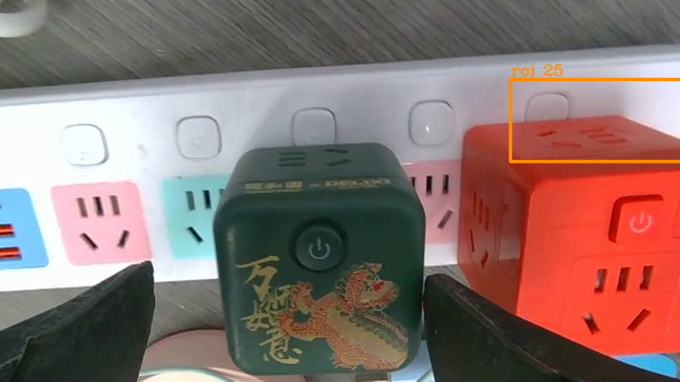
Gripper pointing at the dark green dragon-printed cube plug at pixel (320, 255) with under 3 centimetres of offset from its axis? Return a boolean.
True
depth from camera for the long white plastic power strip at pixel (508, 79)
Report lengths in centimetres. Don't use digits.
Eighteen centimetres
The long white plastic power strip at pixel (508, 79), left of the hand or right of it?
Right
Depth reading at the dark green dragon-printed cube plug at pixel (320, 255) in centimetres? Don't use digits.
Fourteen centimetres
